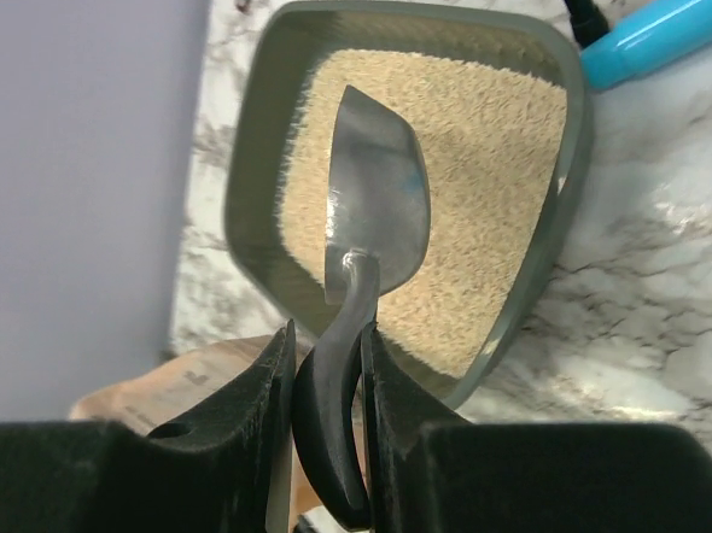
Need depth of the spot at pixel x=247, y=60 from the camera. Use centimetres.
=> Looks like 60.0 cm.
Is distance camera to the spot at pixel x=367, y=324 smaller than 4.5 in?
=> No
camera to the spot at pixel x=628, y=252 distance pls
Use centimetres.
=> I'd estimate 27.1 cm.
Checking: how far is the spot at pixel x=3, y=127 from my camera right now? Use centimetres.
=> Approximately 60.6 cm.
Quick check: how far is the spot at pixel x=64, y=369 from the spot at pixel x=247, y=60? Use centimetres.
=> Roughly 56.2 cm in a straight line.
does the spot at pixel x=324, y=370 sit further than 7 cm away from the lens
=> Yes
